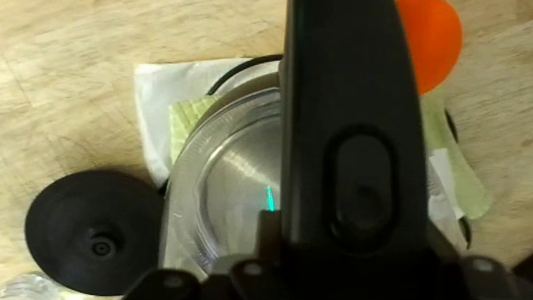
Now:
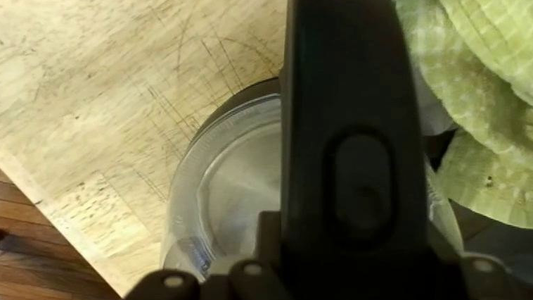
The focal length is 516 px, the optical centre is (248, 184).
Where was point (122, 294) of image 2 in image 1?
out of view
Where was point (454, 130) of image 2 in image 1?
hidden
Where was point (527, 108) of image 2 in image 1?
hidden
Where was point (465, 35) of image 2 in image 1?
hidden
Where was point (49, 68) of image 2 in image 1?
out of view
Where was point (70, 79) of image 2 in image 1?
out of view
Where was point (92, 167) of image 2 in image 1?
out of view
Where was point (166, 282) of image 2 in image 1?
on the gripper
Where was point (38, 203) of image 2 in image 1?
out of view
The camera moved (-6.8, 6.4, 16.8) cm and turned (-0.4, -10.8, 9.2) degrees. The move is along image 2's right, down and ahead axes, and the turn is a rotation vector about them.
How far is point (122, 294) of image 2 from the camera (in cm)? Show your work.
In image 1: out of view, so can't triangulate
Depth by eye ≈ 41.7 cm
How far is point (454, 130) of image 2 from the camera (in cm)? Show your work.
In image 1: hidden, so can't triangulate
Depth by eye ≈ 31.2 cm
